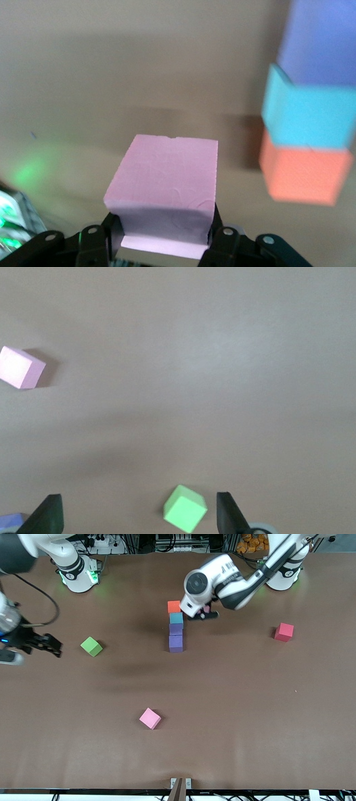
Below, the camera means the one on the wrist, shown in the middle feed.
What is the direct line distance between the green cube at (x=185, y=509) and the loose pink block at (x=19, y=367) in mm? Digits only.
=> 420
Depth reading at the loose pink block at (x=19, y=367) in mm? Digits only.
=> 493
narrower than 40mm, the green cube at (x=185, y=509)? Reply YES or NO.
=> NO.
